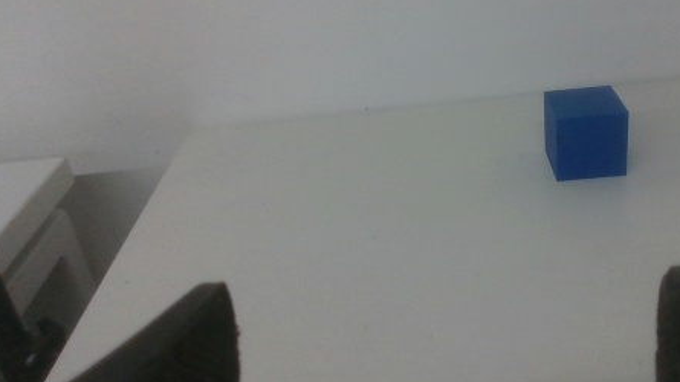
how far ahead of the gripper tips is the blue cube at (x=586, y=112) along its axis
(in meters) 0.353 m
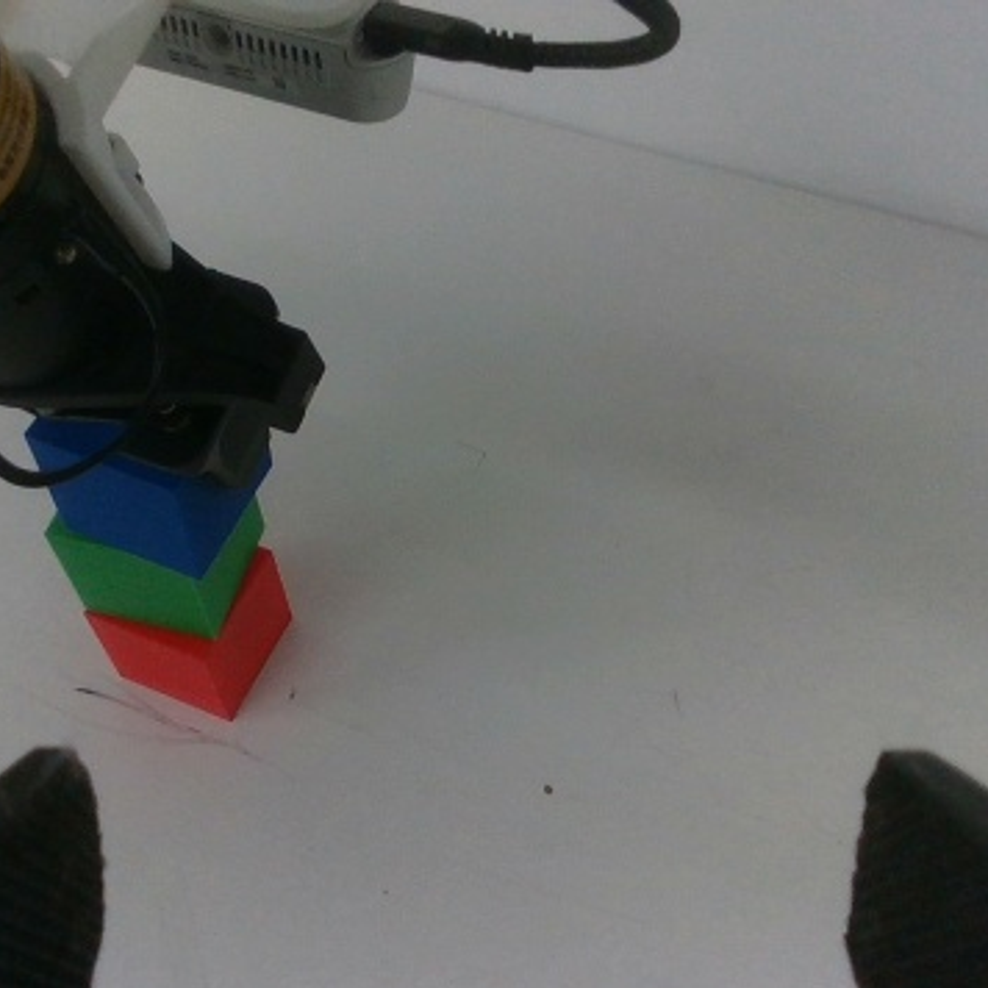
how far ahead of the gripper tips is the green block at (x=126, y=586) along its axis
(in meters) 0.285 m
